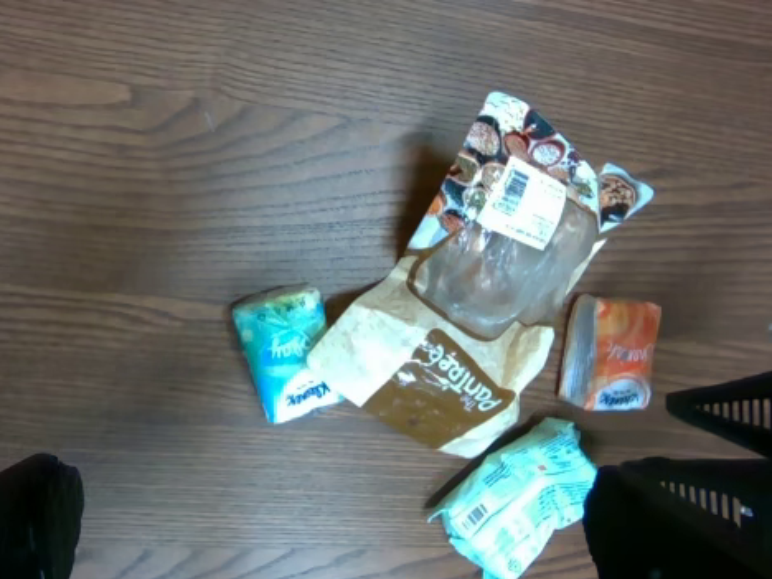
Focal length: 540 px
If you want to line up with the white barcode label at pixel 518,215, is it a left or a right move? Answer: right
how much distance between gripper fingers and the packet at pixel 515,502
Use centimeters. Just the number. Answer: 31.0
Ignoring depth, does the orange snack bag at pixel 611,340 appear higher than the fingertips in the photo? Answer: yes
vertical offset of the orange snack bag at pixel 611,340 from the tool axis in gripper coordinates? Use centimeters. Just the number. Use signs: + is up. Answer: -10.7
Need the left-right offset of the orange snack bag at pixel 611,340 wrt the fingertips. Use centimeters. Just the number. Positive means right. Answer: 18.6
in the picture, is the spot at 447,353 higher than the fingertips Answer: yes
